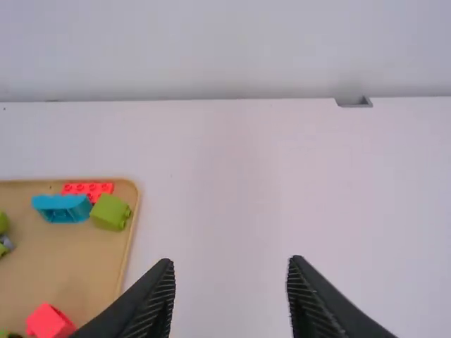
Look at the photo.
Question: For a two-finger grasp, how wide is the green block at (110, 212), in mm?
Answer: 41

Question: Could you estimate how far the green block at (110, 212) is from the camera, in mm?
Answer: 317

